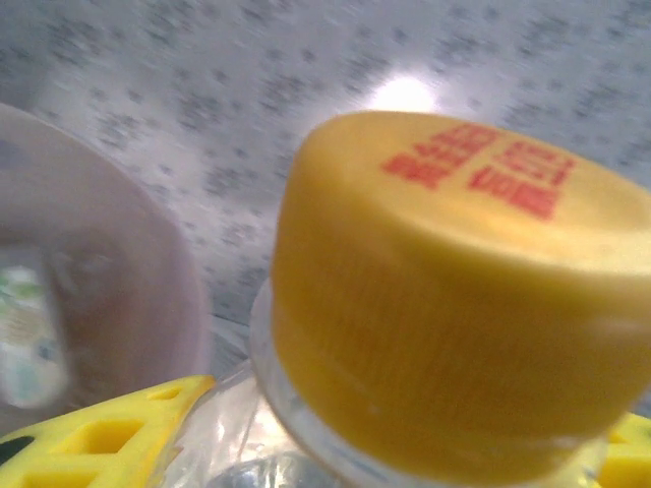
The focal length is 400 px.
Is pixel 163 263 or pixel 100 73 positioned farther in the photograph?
pixel 100 73

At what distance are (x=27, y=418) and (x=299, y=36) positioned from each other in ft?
1.163

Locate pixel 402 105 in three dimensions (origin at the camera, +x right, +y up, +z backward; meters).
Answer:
(0.076, 0.148, -0.422)

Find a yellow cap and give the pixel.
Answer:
(458,295)

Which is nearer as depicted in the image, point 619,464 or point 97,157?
point 619,464

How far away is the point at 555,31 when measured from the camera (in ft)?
1.259

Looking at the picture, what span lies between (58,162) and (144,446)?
29.2 cm

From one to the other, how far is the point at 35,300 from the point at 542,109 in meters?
0.498

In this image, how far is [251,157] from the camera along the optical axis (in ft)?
1.472

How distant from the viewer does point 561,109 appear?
1.461ft

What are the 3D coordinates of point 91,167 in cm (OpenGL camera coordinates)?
(-17.2, 5.6, -28.4)

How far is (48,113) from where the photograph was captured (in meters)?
0.389

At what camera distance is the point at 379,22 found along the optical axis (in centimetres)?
36.3

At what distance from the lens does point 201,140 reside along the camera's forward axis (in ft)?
1.403

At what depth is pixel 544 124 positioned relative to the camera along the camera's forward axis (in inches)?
18.00

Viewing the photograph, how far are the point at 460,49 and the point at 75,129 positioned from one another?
39.5 centimetres

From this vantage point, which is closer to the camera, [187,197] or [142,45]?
[142,45]

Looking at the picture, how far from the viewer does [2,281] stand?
0.221 m
